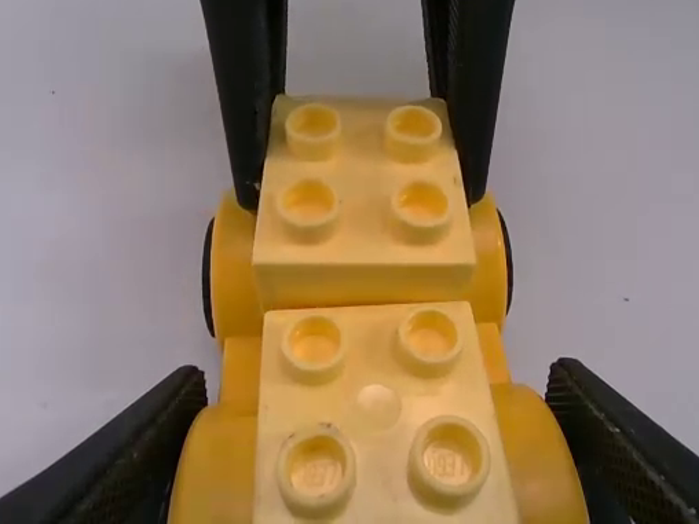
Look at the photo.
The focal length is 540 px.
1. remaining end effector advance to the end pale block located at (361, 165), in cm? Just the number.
1.7
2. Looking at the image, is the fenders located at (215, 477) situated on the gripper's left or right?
left
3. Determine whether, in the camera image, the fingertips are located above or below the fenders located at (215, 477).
above
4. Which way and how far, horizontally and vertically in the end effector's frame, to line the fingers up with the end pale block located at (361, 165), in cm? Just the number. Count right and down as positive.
-0.3, -3.6
